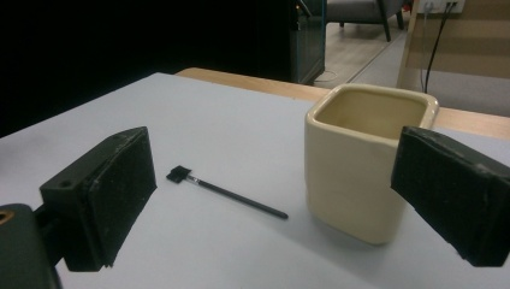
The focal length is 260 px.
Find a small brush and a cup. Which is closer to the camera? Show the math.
Small brush: pixel (179, 174), depth ≈ 32.4 cm
Cup: pixel (356, 119), depth ≈ 24.4 cm
Comparison: 24.4 < 32.4
Closer: cup
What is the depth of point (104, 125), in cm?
46.1
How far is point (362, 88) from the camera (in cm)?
22.9
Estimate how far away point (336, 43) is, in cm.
312.3
